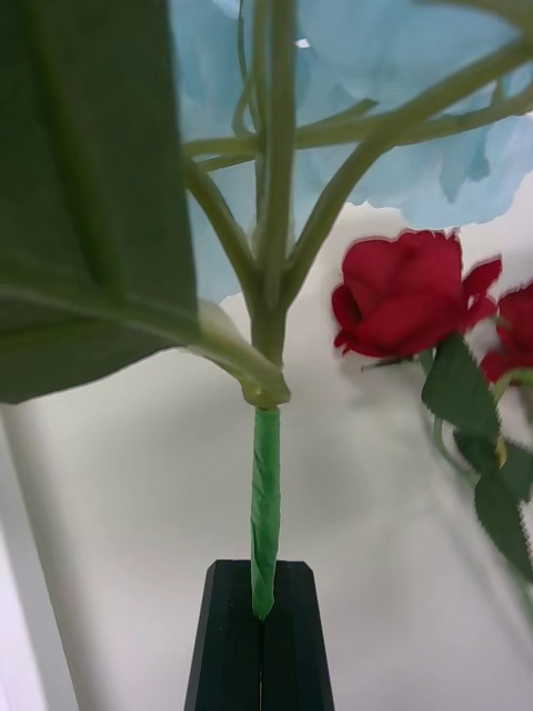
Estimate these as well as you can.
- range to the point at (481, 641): 24.7 cm
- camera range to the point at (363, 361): 26.3 cm
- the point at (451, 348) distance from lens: 20.5 cm
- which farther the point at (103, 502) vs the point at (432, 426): the point at (432, 426)
